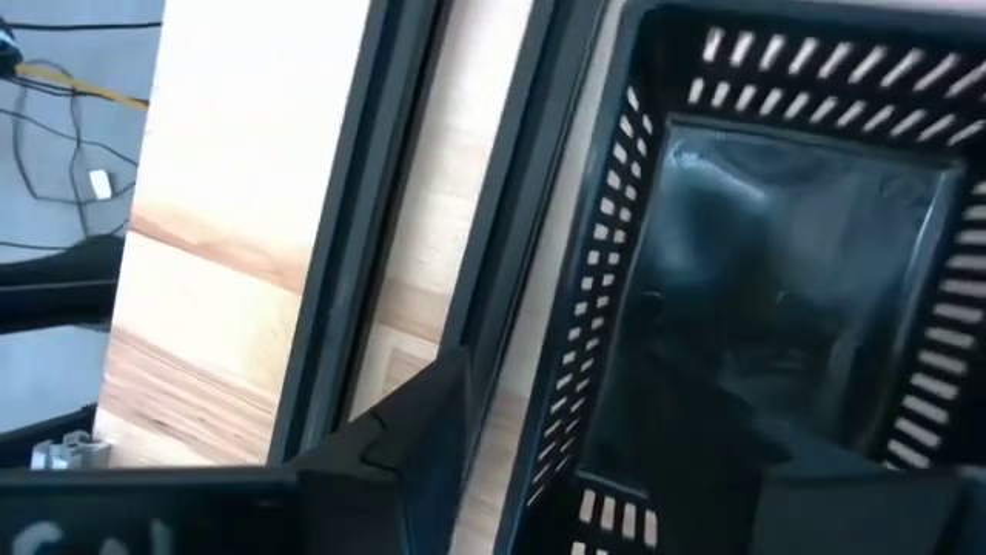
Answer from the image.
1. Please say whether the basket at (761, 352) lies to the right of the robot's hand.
yes
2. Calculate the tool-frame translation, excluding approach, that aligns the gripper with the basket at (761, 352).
right 75 millimetres, down 21 millimetres
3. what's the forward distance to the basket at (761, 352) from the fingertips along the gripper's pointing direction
roughly 47 millimetres
